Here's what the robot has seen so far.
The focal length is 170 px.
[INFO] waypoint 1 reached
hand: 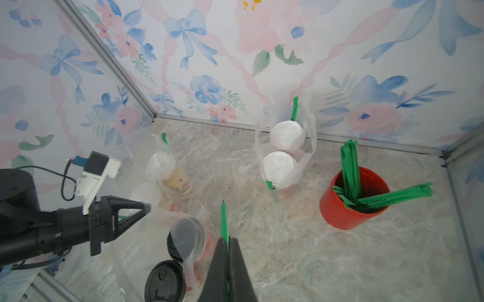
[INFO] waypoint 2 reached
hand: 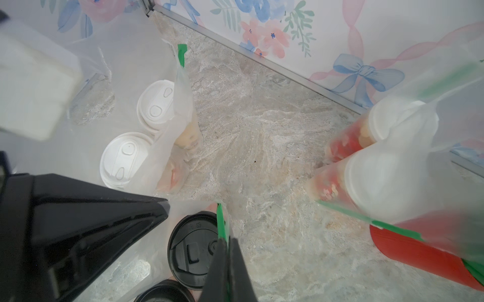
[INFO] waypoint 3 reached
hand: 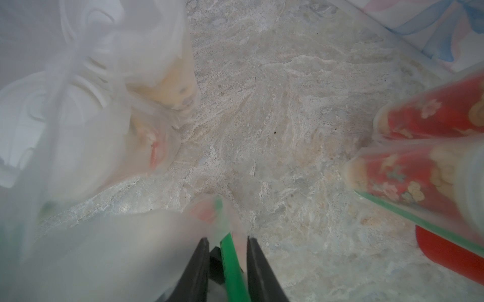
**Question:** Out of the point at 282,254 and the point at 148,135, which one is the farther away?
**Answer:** Seen from the camera, of the point at 282,254 and the point at 148,135 the further one is the point at 282,254.

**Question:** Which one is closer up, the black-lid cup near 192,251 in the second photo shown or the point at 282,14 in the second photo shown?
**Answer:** Out of the black-lid cup near 192,251 in the second photo shown and the point at 282,14 in the second photo shown, closest to the camera is the black-lid cup near 192,251 in the second photo shown.

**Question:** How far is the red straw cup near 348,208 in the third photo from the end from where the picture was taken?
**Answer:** Along the camera's viewing axis, the red straw cup near 348,208 in the third photo from the end is 358 millimeters out.

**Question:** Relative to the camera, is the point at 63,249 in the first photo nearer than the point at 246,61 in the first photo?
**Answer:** yes

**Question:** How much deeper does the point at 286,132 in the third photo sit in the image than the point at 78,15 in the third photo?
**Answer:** Taking the point at 78,15 in the third photo as the reference, the point at 286,132 in the third photo is farther away by 182 millimeters.

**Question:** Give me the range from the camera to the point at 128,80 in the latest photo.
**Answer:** The point at 128,80 in the latest photo sits 134 millimeters from the camera.

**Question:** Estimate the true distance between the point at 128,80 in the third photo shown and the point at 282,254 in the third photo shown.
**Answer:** The distance from the point at 128,80 in the third photo shown to the point at 282,254 in the third photo shown is 321 millimeters.

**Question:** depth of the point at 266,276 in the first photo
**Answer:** The point at 266,276 in the first photo appears at a camera distance of 455 millimeters.

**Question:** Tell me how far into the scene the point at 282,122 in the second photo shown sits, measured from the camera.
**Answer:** The point at 282,122 in the second photo shown is at a depth of 453 millimeters.

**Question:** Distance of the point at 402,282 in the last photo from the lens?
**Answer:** The estimated depth of the point at 402,282 in the last photo from the camera is 296 millimeters.

